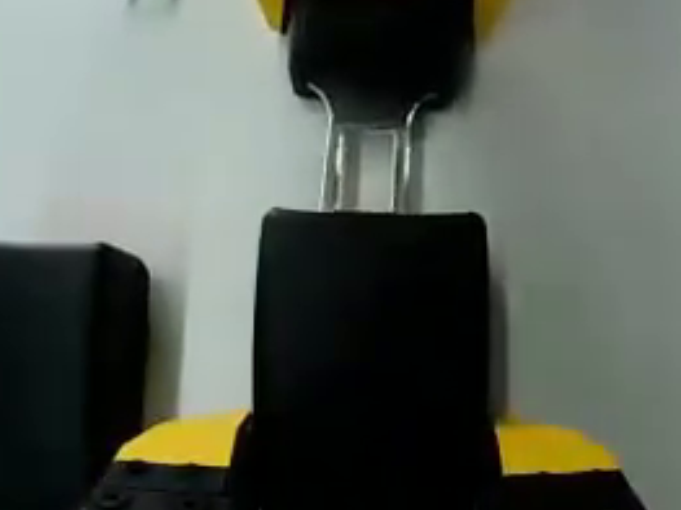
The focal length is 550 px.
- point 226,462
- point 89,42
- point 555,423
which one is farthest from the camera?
point 89,42

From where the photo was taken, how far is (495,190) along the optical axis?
14.0cm

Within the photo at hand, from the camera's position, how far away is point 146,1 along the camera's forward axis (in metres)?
0.162

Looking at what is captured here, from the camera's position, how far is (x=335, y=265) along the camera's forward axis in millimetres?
104

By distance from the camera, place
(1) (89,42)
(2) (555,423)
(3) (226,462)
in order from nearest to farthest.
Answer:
(3) (226,462)
(2) (555,423)
(1) (89,42)

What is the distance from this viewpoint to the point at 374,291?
0.337 ft

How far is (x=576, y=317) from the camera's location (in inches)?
5.14

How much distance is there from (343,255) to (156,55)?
0.323ft

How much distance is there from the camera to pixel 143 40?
158 millimetres

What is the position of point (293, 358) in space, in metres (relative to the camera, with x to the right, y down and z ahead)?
(-0.009, 0.020, 0.102)

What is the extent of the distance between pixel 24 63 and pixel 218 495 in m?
0.155

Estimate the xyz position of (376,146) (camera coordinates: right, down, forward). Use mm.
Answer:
(10, -29, 144)

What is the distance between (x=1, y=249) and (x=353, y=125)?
96mm

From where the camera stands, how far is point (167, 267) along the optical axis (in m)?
0.137

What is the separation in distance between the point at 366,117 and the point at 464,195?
0.109ft

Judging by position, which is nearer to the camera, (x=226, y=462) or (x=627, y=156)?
(x=226, y=462)

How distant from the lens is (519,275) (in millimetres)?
134

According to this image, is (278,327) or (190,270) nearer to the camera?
(278,327)

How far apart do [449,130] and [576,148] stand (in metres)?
0.037

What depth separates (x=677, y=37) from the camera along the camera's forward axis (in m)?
0.152

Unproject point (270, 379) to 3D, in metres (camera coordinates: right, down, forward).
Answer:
(-0.013, 0.024, 0.103)

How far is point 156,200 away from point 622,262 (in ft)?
0.415

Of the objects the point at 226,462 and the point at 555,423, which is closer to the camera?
the point at 226,462
